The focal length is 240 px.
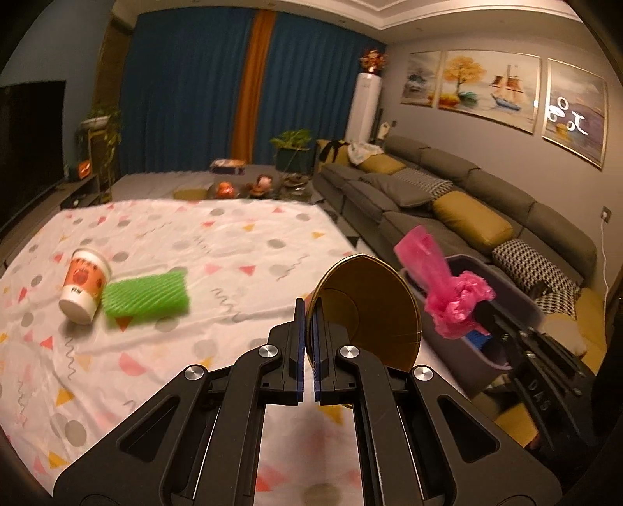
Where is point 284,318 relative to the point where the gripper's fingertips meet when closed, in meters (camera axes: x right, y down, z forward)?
(-0.031, 0.053, 0.153)

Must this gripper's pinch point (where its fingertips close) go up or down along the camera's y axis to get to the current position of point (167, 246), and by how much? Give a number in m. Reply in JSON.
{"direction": "up", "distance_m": 0.037}

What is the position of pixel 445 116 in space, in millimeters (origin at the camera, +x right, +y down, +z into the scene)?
(1436, -1387, 1919)

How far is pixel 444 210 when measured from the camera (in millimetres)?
1546

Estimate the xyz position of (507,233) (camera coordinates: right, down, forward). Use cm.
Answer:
(129.7, -9.5, 115.1)

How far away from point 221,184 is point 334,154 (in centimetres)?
177.2

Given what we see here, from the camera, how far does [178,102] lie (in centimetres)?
222.6

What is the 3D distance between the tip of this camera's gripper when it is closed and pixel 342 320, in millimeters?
26

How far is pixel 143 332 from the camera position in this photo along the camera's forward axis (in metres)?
0.211

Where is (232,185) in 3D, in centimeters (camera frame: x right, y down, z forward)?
(-42.7, -35.0, 124.5)

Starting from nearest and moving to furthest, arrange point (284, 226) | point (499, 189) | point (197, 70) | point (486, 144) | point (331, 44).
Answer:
1. point (284, 226)
2. point (499, 189)
3. point (486, 144)
4. point (197, 70)
5. point (331, 44)

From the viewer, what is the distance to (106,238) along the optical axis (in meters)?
0.334

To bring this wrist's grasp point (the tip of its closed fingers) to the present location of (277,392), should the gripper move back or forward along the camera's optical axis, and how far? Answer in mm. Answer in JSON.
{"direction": "back", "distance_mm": 66}

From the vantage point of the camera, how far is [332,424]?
175 mm

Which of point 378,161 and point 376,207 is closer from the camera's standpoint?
point 376,207

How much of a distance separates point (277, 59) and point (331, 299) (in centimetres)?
332.6

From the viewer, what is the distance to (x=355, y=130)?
9.643ft

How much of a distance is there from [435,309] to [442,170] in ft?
7.112

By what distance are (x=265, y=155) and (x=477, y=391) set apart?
10.689 ft

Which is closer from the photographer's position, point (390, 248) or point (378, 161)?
point (390, 248)

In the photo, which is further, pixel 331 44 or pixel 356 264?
pixel 331 44

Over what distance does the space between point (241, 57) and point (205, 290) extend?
3170mm

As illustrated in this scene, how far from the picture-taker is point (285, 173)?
4.216ft

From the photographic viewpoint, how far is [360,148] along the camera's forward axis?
2.508 meters

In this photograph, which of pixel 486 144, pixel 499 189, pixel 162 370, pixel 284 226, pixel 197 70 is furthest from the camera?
pixel 197 70

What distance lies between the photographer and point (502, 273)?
104.5 cm

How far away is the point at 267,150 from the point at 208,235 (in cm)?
290.7
